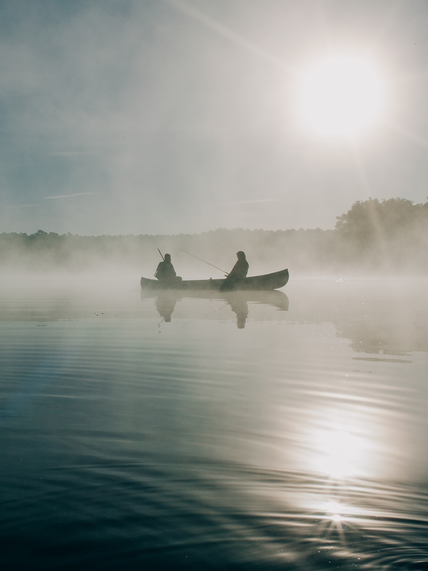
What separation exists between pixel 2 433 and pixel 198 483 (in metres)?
1.87

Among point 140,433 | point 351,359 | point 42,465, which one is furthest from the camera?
point 351,359

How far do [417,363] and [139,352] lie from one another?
4.48m

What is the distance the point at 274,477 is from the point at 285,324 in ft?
29.2

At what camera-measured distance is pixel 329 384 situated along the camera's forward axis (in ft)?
18.2

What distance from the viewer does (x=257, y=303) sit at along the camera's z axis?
19.1 metres

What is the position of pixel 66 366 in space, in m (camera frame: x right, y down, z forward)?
(-2.18, 1.19, 6.59)

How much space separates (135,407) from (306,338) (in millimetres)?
5535

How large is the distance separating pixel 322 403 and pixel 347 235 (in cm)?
6635

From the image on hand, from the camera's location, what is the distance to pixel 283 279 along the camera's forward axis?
25.1 meters

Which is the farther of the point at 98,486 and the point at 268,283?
the point at 268,283

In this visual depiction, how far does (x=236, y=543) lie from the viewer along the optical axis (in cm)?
221

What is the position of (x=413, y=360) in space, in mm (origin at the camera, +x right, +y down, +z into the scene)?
(3155, 1181, 7002)

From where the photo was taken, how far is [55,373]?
6.10m

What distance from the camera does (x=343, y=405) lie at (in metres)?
4.63

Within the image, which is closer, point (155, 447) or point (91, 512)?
point (91, 512)

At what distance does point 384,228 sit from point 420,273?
823cm

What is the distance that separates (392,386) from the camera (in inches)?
213

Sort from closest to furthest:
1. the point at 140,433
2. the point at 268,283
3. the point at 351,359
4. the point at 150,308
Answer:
1. the point at 140,433
2. the point at 351,359
3. the point at 150,308
4. the point at 268,283

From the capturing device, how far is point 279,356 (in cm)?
741

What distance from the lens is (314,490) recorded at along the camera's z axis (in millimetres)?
2764

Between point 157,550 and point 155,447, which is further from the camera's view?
point 155,447

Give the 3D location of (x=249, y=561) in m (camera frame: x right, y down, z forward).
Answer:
(0.17, 1.30, 2.07)
